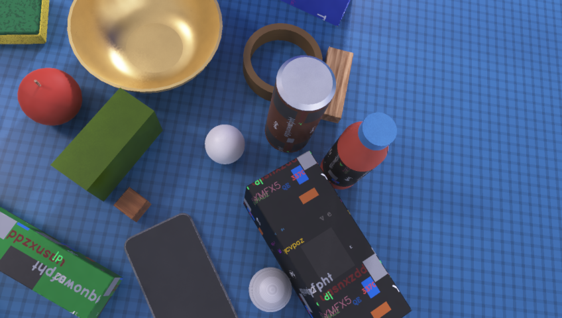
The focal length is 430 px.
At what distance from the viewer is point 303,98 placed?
14.46 inches

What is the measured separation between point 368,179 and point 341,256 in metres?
0.142

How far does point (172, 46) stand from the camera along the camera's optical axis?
0.509m

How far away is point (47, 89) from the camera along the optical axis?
42.6 cm

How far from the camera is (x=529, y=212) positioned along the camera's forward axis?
50.7cm

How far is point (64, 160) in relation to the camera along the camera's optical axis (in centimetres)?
40.5

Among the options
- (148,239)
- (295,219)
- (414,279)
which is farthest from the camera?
(414,279)

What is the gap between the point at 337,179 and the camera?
0.457 metres

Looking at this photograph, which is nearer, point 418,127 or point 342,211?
point 342,211

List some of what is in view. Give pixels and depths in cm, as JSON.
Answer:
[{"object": "ball", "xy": [224, 144], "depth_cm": 44.4}, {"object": "block", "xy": [109, 144], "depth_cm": 41.4}, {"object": "can", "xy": [298, 102], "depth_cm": 36.6}]

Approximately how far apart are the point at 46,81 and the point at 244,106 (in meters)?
0.204

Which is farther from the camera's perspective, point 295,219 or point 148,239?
point 148,239

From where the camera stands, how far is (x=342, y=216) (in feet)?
1.271

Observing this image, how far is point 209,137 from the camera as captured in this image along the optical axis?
0.451 meters

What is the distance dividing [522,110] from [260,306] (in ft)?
1.327

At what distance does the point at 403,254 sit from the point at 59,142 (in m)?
0.395

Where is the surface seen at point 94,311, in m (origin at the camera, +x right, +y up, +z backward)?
(-0.173, -0.141, -0.399)

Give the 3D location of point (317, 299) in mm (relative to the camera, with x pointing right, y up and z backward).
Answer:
(31, -119, -365)
